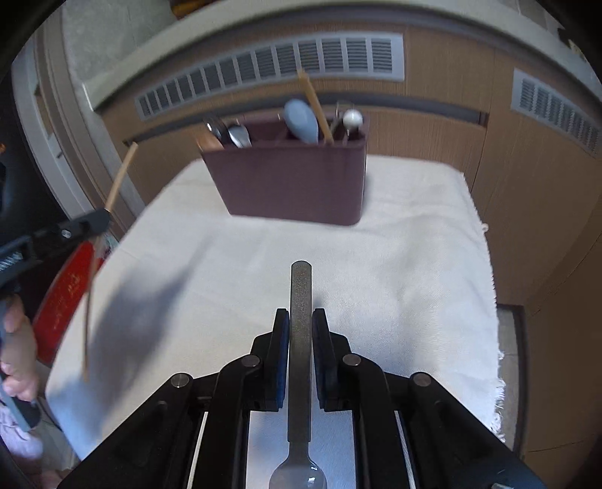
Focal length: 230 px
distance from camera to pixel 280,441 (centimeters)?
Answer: 12.7 cm
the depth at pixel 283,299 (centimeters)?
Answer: 20.9 cm
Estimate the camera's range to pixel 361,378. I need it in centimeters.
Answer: 6.7 cm
